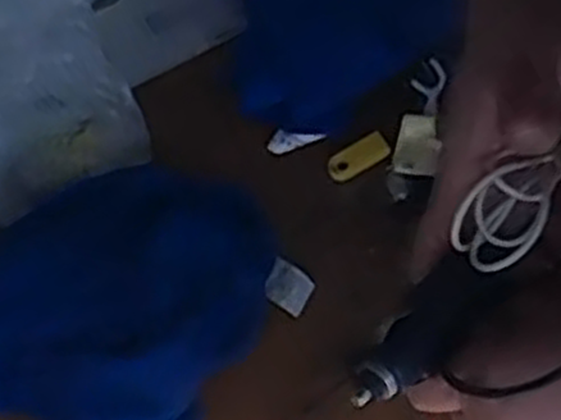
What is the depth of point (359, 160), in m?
0.587
